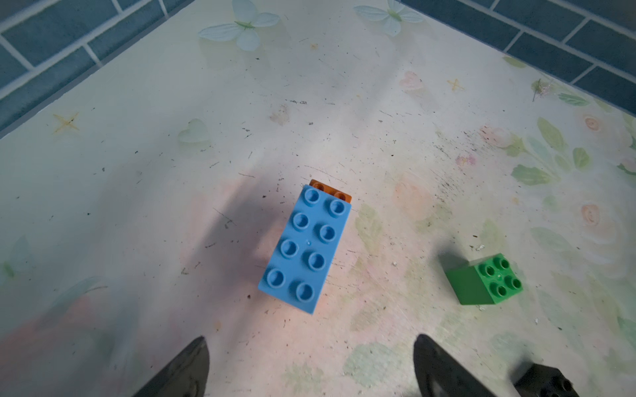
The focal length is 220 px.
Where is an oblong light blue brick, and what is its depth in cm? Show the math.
Pixel: (306, 248)
Opposite edges: (282, 233), (334, 256)
Size in the image = √((334 − 282)² + (256 − 233)²) = 57 px
Actual size ≈ 3.1 cm
Distance from the camera = focal length × actual size / size in the image = 220 × 3.1 / 57 = 12.0 cm
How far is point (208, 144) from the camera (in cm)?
24.5
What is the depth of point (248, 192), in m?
0.230
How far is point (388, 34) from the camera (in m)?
0.339
